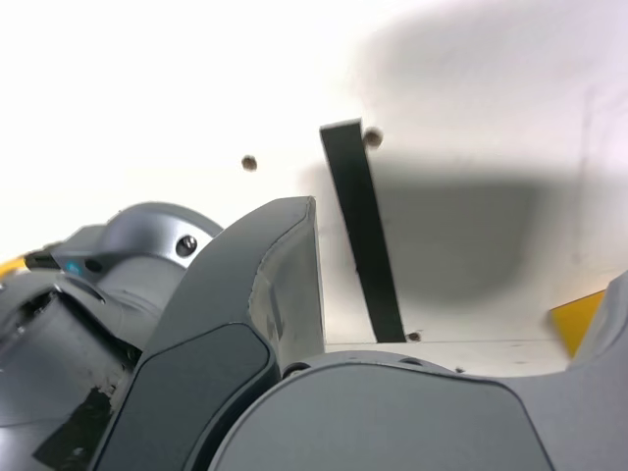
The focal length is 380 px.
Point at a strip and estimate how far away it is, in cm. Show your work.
Pixel: (362, 235)
Opposite edges: (349, 237), (382, 230)
Apparent size = √((382 − 349)² + (237 − 230)²) = 34 px
Actual size ≈ 1.9 cm
Depth = focal length × actual size ÷ apparent size = 380 × 1.9 ÷ 34 = 21.2 cm
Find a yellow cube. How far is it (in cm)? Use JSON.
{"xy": [580, 318], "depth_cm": 20.8}
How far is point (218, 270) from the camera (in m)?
0.09
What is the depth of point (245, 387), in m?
0.06
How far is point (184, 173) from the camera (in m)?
0.21
